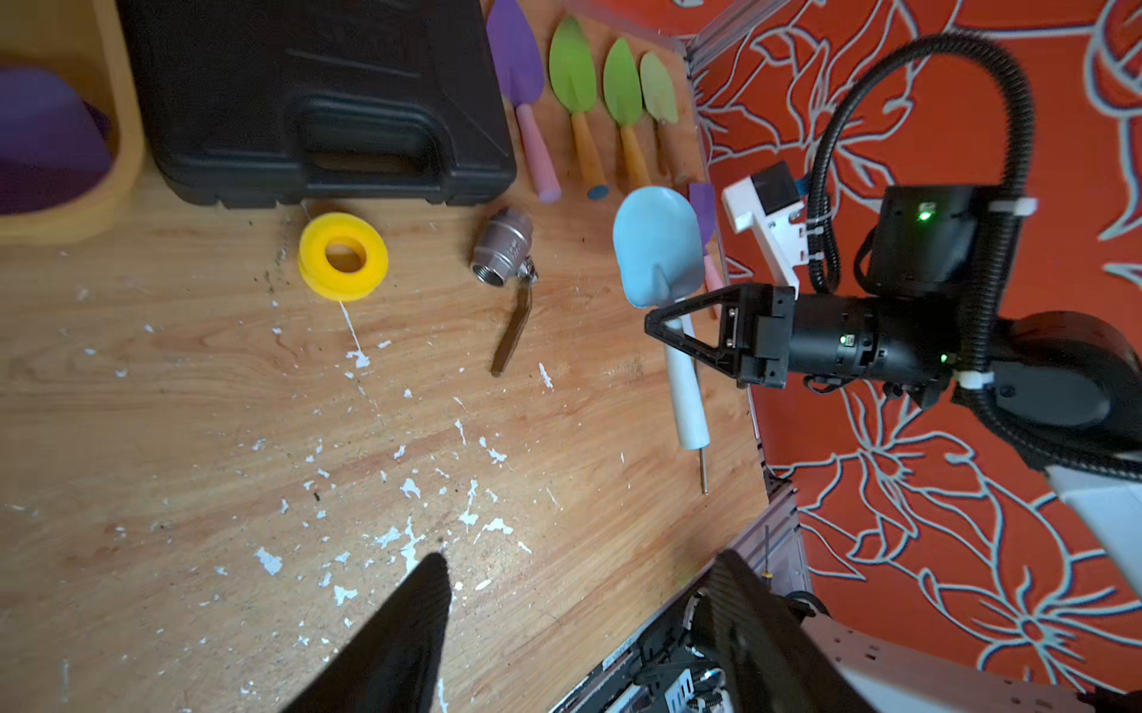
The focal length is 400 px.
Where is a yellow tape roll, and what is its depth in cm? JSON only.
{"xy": [342, 256], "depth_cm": 31.4}
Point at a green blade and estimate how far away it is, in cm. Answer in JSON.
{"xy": [573, 63], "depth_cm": 48.5}
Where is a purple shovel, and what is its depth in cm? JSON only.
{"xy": [521, 75], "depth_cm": 43.1}
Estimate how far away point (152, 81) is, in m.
0.215
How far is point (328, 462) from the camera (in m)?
0.299
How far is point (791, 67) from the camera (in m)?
0.604
